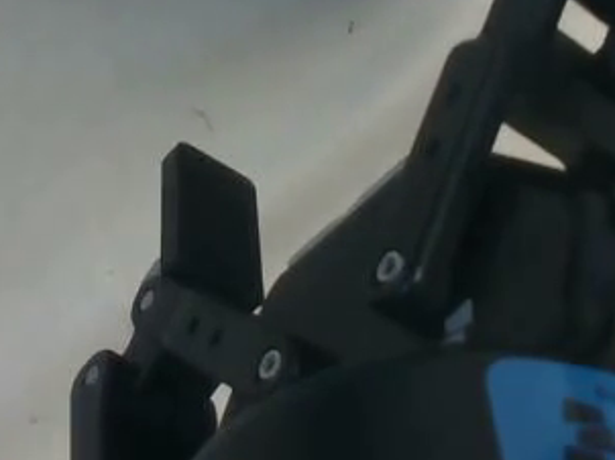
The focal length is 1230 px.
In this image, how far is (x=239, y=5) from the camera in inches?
21.17

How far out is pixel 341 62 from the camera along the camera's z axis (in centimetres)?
56.4

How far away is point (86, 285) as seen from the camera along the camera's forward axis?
56.6 cm

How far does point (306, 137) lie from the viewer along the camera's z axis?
1.881ft

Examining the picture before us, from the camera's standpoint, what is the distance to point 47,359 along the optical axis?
1.887 ft

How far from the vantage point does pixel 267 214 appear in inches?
22.90

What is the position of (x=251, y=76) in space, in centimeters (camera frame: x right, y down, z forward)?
(-2.5, -6.9, 55.3)

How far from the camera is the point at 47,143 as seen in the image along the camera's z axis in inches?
21.01

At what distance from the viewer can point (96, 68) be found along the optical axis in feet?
1.732

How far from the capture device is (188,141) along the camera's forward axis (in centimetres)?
55.5
